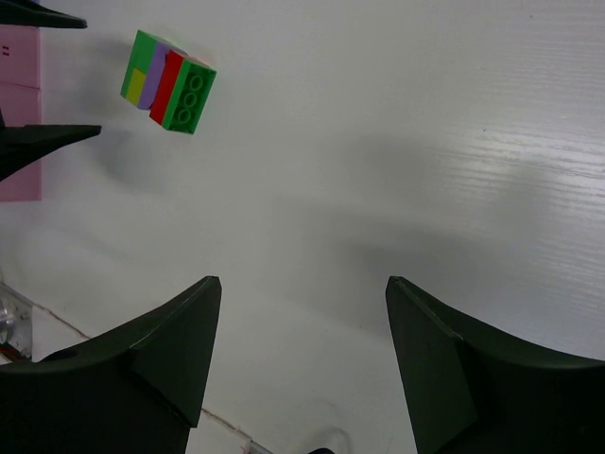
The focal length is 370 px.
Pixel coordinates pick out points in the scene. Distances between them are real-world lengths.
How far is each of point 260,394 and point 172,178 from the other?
0.232 m

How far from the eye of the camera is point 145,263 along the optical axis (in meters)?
0.417

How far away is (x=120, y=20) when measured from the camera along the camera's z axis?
394 millimetres

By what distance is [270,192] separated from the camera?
322mm

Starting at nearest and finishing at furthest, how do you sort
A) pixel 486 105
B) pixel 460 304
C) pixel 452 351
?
pixel 452 351
pixel 486 105
pixel 460 304

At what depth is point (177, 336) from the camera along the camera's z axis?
10.0cm

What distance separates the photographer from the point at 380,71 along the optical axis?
264 mm

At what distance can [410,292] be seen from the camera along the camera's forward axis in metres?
0.122

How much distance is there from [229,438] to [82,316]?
27.1cm

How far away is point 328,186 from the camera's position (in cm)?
29.4

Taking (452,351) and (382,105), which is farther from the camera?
(382,105)

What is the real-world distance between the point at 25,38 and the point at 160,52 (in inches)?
10.77

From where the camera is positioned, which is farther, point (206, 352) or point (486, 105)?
point (486, 105)

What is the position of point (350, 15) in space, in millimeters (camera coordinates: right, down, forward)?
(30, -159, 271)

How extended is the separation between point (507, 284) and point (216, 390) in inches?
11.69

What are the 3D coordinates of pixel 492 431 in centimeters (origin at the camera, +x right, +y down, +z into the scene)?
(3.4, 3.7, 6.7)

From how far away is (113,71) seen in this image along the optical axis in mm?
407
